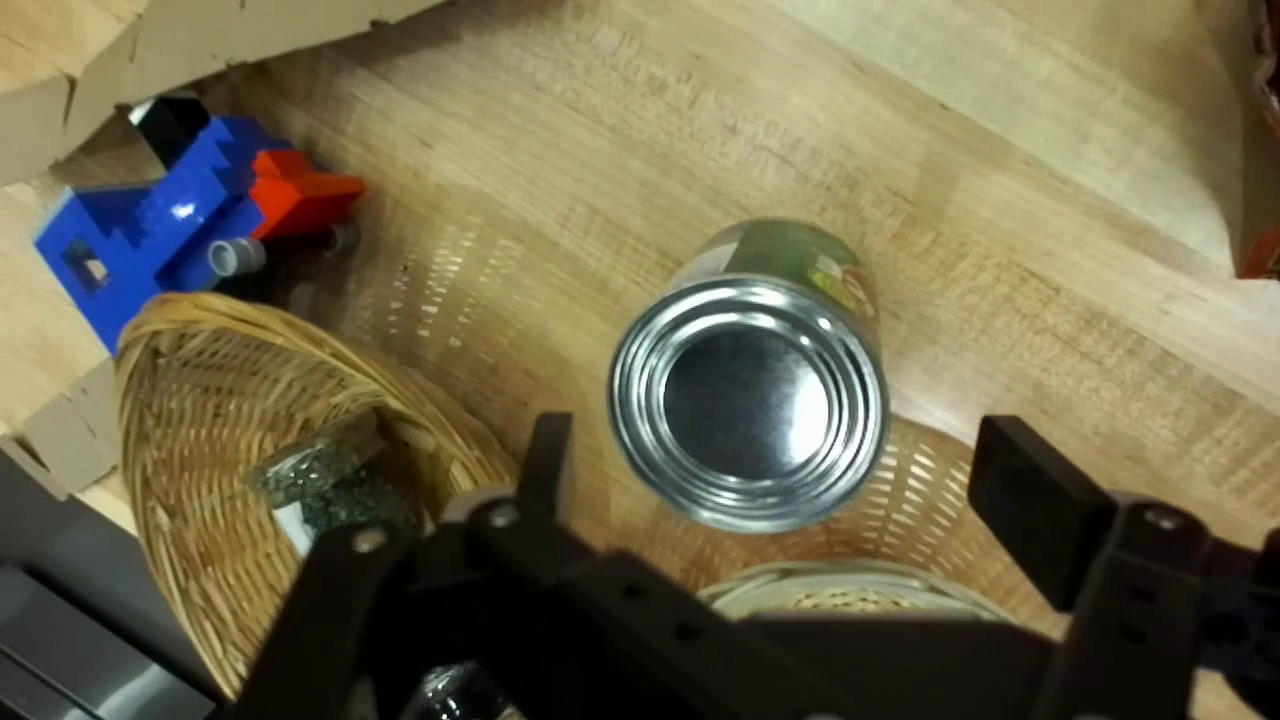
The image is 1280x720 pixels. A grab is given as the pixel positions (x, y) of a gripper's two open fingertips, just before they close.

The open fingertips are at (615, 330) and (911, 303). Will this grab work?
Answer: Yes

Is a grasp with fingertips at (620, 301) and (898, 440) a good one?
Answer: Yes

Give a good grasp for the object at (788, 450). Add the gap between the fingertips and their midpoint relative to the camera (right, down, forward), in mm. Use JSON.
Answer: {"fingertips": [[605, 309], [922, 430]], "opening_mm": 88, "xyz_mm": [31, 2, 193]}

